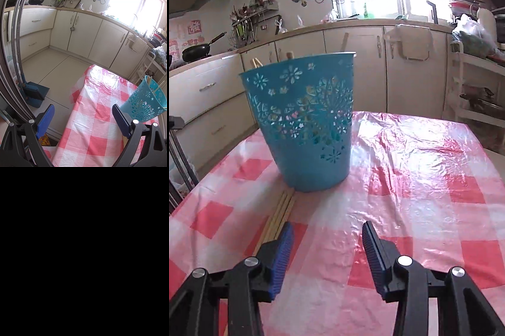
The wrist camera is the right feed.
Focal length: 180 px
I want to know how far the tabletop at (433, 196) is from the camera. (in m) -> 0.203m.
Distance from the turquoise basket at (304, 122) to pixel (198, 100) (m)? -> 1.180m.
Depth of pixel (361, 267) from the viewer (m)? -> 0.144m.
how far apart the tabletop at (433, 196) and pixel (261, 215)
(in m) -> 0.213m.
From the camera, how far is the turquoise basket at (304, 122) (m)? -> 0.172m.
